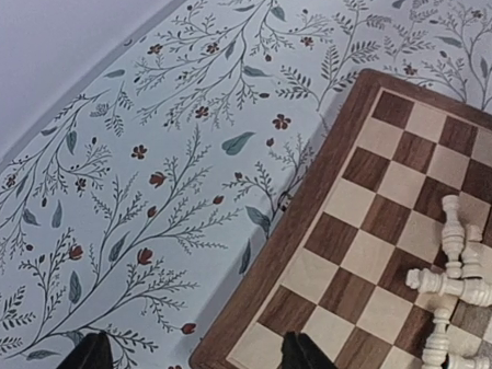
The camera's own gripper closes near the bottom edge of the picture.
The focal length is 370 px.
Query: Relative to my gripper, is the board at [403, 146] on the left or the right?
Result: right
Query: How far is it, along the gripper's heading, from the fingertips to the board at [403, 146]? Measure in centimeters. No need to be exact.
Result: 18 centimeters
